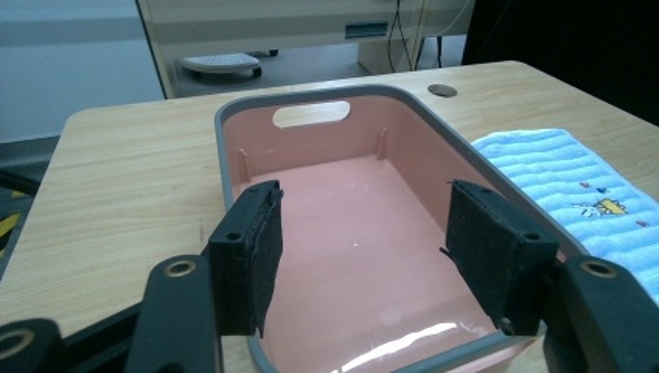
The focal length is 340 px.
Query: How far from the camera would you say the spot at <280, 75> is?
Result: 193.1 cm.
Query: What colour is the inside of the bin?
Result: The inside of the bin is pink.
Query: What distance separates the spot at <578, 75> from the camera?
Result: 110.9 cm.
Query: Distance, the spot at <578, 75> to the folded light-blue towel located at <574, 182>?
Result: 101.1 cm.
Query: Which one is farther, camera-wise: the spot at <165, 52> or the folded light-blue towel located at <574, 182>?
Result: The spot at <165, 52>.
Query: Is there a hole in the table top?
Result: Yes, there is a round one.
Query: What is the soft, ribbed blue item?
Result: It looks like a folded towel.
